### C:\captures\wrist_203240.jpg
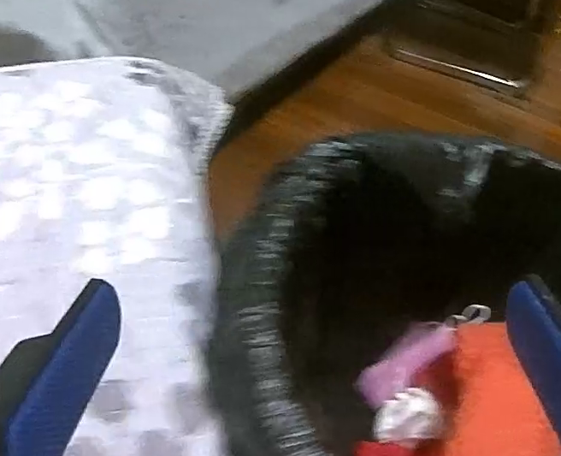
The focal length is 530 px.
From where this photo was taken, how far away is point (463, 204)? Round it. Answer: 14 inches
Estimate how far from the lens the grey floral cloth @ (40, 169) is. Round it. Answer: 13 inches
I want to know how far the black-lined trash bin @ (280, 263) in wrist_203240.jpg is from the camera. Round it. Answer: 10 inches
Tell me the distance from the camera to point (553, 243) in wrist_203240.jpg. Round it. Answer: 15 inches
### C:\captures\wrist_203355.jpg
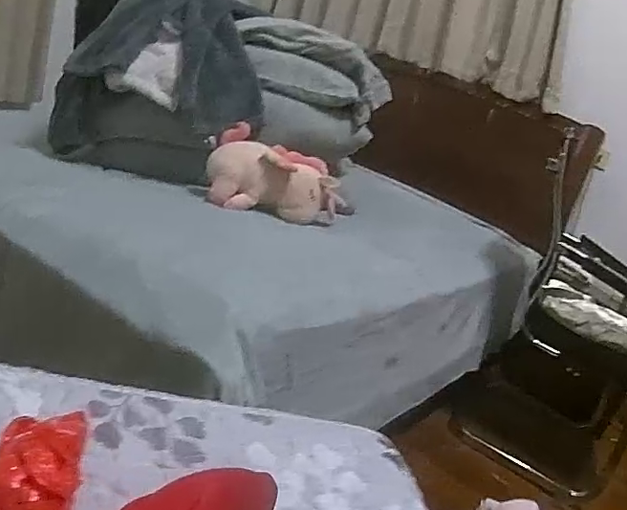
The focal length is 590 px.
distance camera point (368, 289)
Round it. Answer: 41 inches
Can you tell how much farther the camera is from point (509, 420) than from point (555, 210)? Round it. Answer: 12 inches
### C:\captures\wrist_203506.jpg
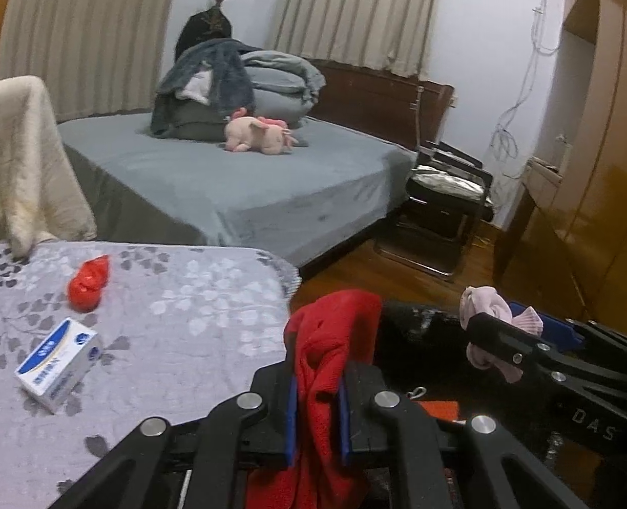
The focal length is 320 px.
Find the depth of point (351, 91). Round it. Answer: 93 inches
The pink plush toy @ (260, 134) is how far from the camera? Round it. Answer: 49 inches
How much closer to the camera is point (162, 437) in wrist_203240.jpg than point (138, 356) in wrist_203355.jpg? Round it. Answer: 18 inches
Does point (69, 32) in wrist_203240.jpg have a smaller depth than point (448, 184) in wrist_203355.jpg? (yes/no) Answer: Yes
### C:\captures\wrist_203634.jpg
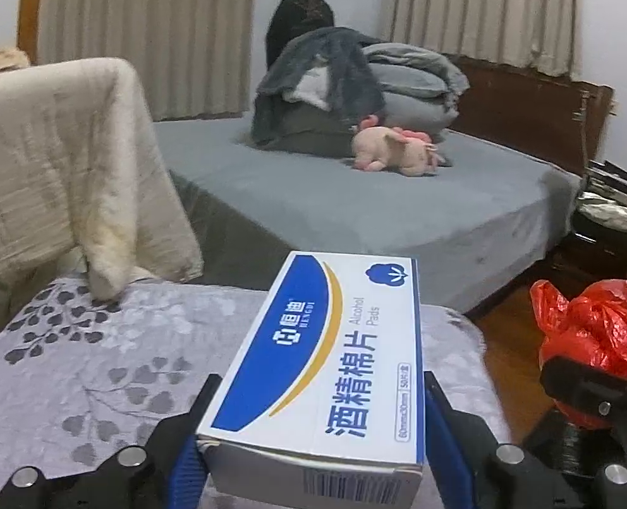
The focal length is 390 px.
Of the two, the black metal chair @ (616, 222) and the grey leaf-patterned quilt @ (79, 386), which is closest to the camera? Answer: The grey leaf-patterned quilt
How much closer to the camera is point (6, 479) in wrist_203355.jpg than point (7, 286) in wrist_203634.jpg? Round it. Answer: 40 inches
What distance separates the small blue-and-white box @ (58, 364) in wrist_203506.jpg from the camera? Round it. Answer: 9 inches
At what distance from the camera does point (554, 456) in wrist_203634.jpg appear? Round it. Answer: 10 inches
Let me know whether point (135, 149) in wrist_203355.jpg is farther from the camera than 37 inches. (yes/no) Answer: Yes
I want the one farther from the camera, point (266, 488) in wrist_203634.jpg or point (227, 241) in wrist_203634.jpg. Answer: Point (227, 241) in wrist_203634.jpg
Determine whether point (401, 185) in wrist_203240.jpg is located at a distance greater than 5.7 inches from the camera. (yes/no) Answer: Yes
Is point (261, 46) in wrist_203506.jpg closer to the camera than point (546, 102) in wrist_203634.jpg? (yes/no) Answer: No
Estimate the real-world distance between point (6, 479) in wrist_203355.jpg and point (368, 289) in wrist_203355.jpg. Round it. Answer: 33 inches
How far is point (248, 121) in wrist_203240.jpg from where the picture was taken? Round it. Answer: 48 inches
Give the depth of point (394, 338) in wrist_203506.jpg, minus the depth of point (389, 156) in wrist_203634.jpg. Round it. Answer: -33 inches
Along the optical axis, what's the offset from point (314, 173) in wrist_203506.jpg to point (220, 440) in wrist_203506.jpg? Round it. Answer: -43 inches
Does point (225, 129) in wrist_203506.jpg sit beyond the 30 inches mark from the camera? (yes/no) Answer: Yes
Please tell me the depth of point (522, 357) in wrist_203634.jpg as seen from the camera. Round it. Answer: 45 inches
